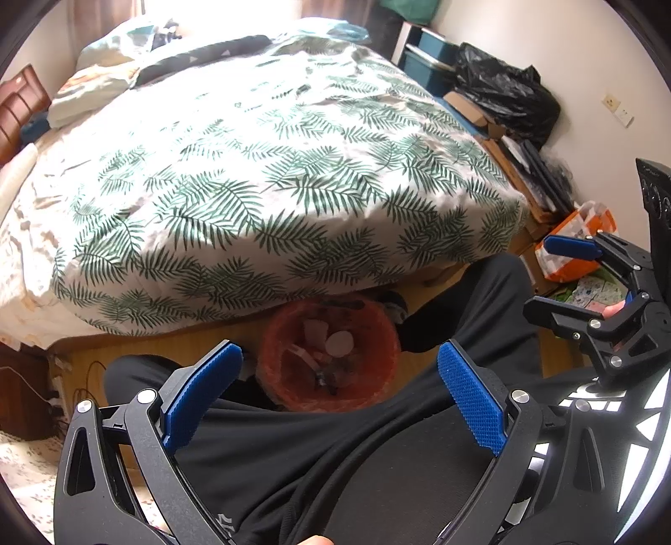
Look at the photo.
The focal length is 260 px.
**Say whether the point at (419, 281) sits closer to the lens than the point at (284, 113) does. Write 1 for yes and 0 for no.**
0

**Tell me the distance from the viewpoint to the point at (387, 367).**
I'd say 0.583 meters.

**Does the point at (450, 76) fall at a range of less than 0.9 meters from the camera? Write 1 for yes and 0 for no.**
0

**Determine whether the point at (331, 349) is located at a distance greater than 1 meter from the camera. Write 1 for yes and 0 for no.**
0

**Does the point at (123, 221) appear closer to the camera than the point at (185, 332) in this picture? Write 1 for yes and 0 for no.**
1

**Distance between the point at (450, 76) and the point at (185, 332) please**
I'd say 1.990 meters.

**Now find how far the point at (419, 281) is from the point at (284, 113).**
It's about 0.765 meters.

